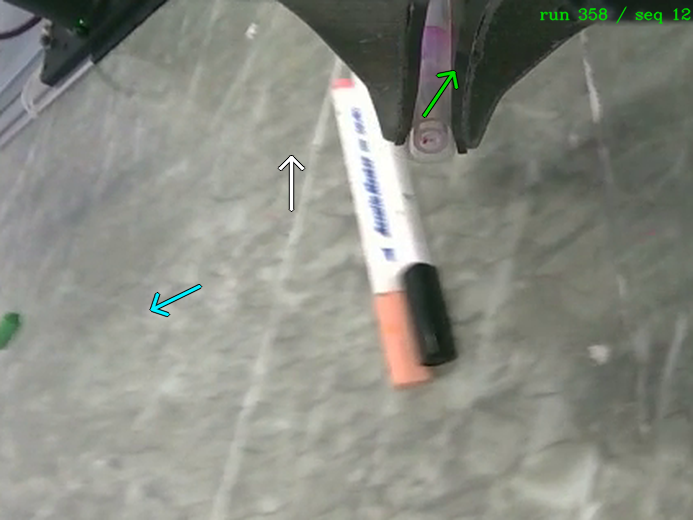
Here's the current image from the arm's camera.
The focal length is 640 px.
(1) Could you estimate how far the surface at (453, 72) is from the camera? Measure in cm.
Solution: 9.7 cm.
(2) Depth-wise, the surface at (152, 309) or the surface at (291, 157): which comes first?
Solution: The surface at (291, 157).
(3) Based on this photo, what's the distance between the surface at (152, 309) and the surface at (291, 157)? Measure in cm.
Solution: 12.2 cm.
